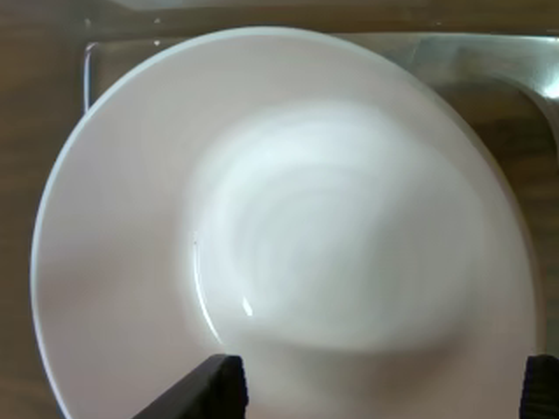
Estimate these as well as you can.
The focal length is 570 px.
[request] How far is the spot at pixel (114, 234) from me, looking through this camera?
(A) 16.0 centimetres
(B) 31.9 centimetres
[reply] (A)
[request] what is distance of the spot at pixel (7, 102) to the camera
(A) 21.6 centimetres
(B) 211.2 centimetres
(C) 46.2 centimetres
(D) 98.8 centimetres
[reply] (A)
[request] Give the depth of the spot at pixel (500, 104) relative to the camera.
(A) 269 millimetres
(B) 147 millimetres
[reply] (B)
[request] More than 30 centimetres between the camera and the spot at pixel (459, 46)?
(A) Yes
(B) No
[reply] (B)
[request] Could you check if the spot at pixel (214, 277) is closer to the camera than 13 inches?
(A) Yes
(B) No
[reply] (A)
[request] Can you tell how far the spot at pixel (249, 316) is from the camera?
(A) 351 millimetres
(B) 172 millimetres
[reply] (B)
